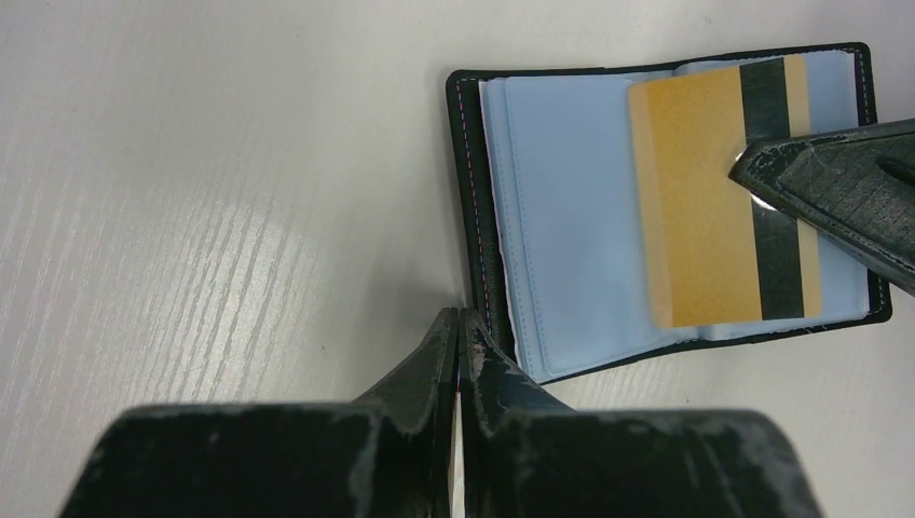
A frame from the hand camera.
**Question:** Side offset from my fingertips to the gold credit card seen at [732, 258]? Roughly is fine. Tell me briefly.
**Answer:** 91 mm right or so.

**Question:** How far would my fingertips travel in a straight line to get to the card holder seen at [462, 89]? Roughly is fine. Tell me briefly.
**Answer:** 73 mm in a straight line.

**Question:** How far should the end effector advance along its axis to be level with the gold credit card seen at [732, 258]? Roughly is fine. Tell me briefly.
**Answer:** It's 18 mm.

